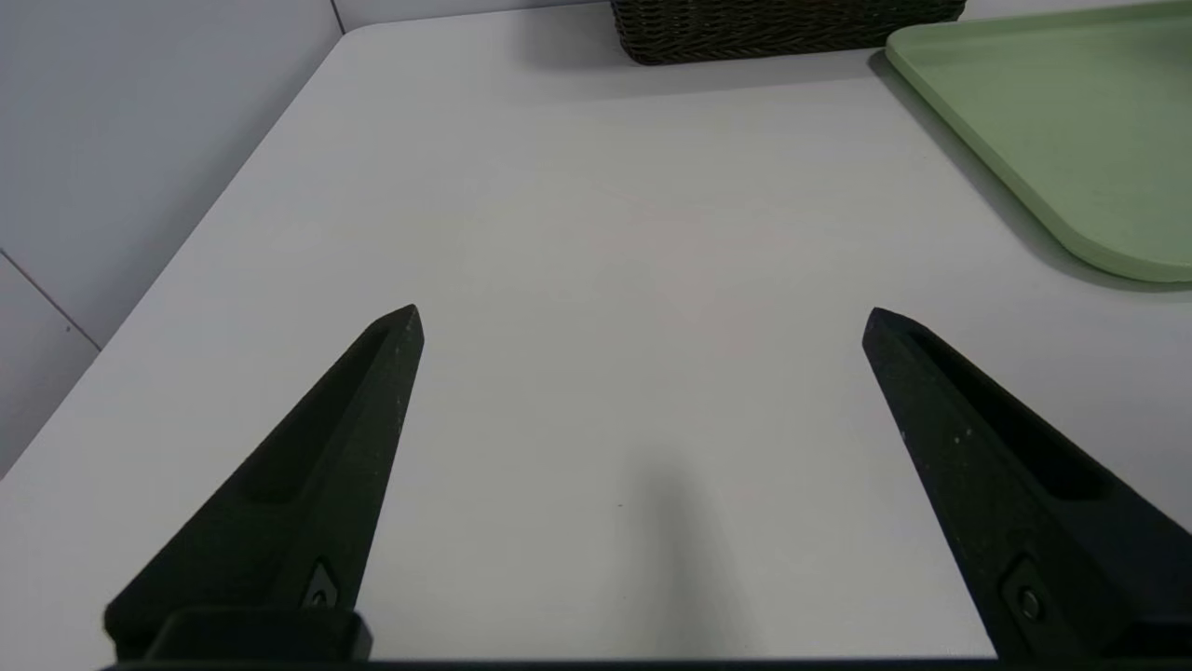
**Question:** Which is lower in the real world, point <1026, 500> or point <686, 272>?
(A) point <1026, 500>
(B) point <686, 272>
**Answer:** B

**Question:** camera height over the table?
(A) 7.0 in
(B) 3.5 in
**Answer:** A

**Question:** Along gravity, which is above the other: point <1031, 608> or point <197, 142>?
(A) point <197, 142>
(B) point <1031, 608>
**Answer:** B

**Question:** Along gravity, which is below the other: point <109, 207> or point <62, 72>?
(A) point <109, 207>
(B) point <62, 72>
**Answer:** A

